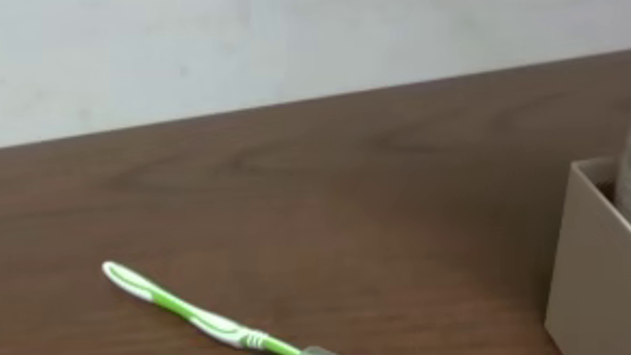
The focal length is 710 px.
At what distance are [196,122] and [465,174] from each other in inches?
9.10

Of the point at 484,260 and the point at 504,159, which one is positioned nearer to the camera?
the point at 484,260

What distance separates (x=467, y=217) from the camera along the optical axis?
1.499ft

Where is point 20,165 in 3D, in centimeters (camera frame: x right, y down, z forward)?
(-24.4, -1.1, 55.4)

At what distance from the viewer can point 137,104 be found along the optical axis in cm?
59.8

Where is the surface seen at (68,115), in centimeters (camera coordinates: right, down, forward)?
(-21.4, -5.4, 58.7)

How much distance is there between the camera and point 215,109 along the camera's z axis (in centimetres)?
61.8

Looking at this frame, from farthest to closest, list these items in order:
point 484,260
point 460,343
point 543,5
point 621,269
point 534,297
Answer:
point 543,5 > point 484,260 > point 534,297 > point 460,343 > point 621,269

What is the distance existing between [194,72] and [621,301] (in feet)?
1.320

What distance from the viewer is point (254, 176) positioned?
0.518 metres

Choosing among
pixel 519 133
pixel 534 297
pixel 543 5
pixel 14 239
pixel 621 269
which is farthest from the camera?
pixel 543 5

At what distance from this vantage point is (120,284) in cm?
39.8

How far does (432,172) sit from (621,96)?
0.188 metres

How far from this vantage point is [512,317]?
375 mm

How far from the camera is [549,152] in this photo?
0.526m

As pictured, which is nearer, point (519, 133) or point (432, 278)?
point (432, 278)

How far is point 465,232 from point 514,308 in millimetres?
72

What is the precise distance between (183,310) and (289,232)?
4.00 inches

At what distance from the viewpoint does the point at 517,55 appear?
0.662 m

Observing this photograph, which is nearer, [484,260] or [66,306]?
[66,306]

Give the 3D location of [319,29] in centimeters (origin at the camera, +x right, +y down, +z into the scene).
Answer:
(0.0, -12.3, 60.6)

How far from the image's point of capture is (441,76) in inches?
25.74

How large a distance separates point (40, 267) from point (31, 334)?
0.068m
